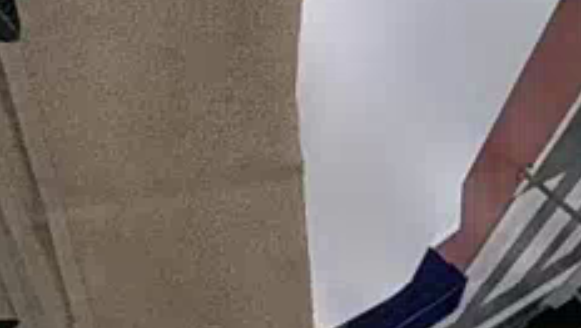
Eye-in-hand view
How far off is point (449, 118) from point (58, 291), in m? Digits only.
0.407

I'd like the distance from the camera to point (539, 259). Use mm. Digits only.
5705

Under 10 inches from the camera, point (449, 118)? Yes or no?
no

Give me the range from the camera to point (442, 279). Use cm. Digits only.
230.6

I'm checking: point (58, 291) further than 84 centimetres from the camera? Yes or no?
no

